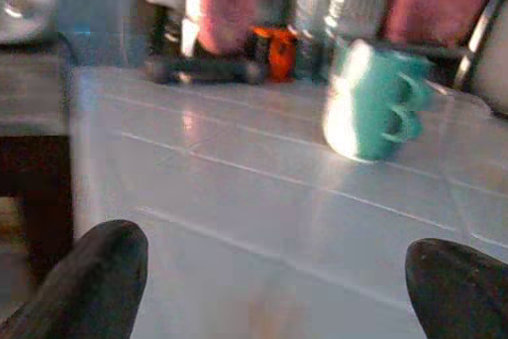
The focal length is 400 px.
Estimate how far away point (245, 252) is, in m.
0.219
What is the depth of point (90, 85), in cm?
53.8
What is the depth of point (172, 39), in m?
0.764
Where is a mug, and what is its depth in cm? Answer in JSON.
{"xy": [373, 98], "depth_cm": 32.2}
